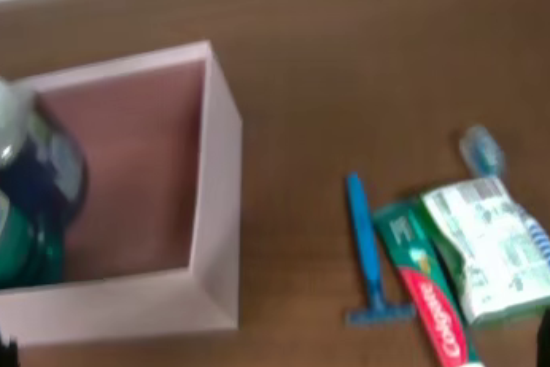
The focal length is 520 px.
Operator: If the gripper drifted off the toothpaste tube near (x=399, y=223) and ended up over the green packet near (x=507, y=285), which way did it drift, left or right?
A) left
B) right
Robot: B) right
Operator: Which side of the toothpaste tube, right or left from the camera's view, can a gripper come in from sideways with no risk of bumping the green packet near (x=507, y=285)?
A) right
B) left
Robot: B) left
